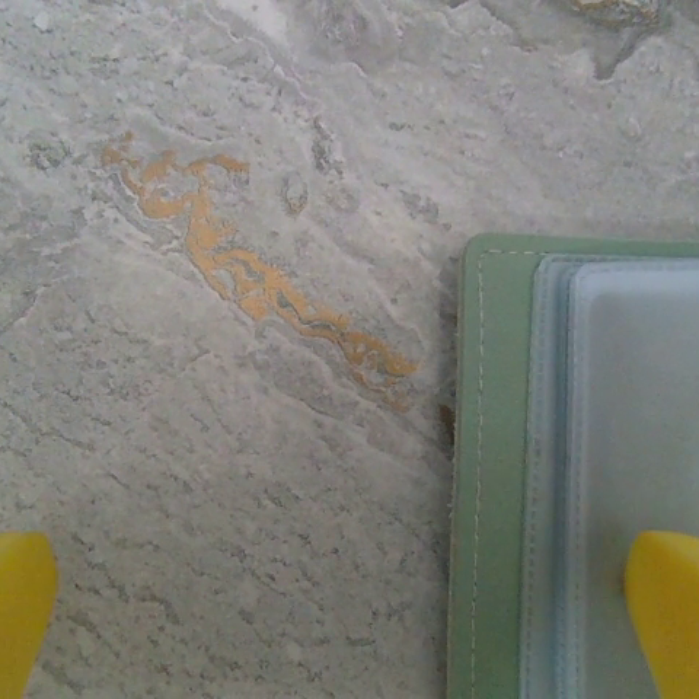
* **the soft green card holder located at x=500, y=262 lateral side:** right
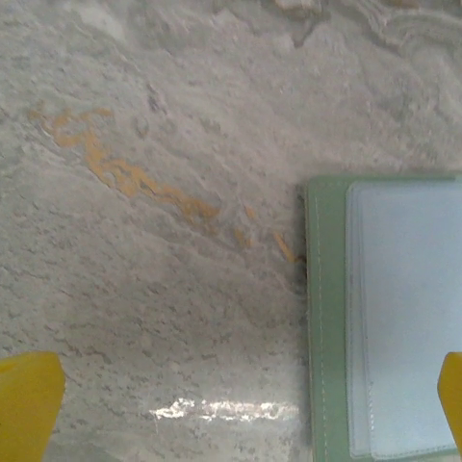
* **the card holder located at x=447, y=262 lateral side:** right
